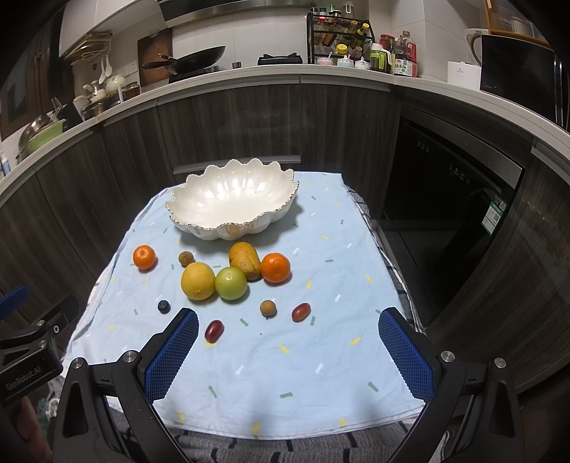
distance camera the spot at (x=206, y=187)
(in cm)

Around 51.4 centimeters.

What's the range from the camera to the red grape near (x=301, y=311)? (in cm)

I'd say 28.5 centimeters.

Depth of the spot at (x=160, y=281) from the viewer? (in cm)

I'd estimate 33.8 centimeters.

